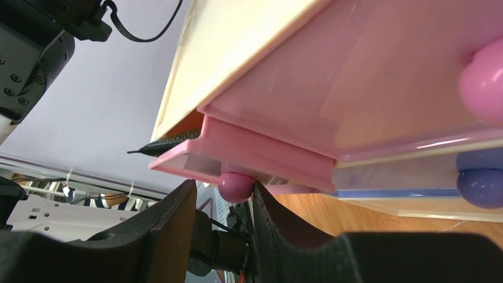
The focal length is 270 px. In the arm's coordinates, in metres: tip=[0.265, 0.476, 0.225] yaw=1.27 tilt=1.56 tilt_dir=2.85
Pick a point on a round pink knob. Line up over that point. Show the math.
Round pink knob: pixel (481, 77)
Spot straight below the gripper: (222, 185)
Gap right in the picture ≈ 0.110 m
Gap up in the picture ≈ -0.038 m, after correcting for the viewing angle (in raw pixels, the point is above the landing spot)
Picture right, in the arm's axes = (cos(yaw), sin(yaw)) = (cos(1.27), sin(1.27)) = (0.296, 0.955)
Picture up, in the arm's axes = (-sin(yaw), cos(yaw)) = (-0.955, 0.296)
Move = gap right · picture right + gap up · picture up = 0.110 · (0.296, 0.955) + (-0.038) · (-0.955, 0.296) = (0.069, 0.094) m
New position = tip + move = (0.265, 0.476) + (0.069, 0.094) = (0.334, 0.570) m
Distance to move = √(0.069² + 0.094²) = 0.117 m
Lined up before moving (within 0.02 m)? 0.117 ≥ 0.02, so no
